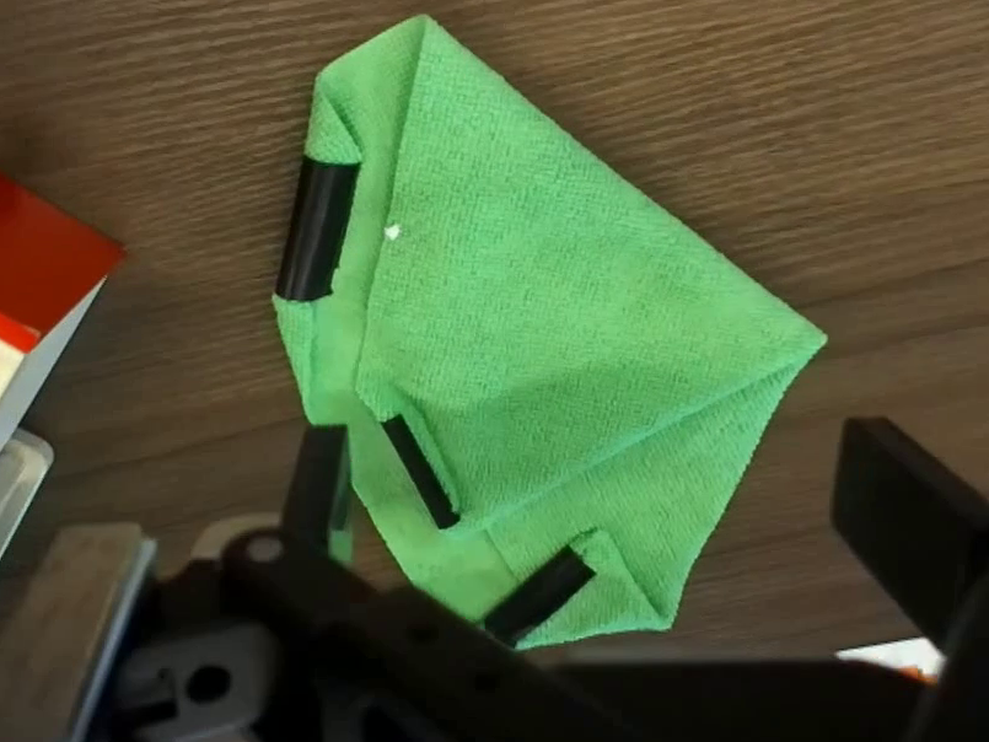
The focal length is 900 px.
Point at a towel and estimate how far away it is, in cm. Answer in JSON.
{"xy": [557, 269], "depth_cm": 29.6}
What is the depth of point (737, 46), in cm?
28.0
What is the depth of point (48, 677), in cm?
8.9
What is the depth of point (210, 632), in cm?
10.5
